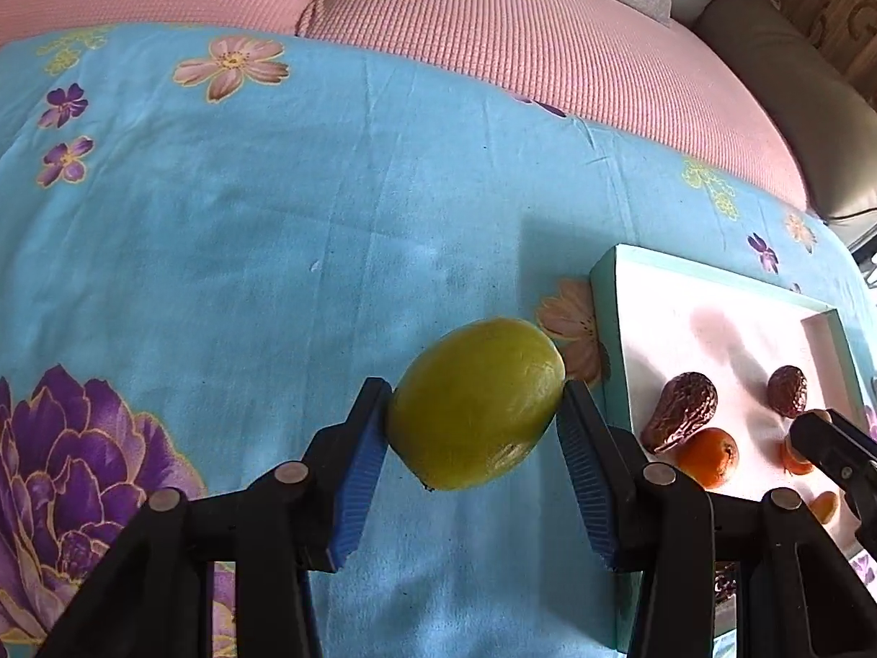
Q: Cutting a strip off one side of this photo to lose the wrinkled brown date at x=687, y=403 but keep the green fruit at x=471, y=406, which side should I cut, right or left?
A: Right
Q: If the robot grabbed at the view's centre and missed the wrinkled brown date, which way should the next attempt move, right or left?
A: Right
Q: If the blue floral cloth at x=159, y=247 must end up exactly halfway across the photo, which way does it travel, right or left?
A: Right
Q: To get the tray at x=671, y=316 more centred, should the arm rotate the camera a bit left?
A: No
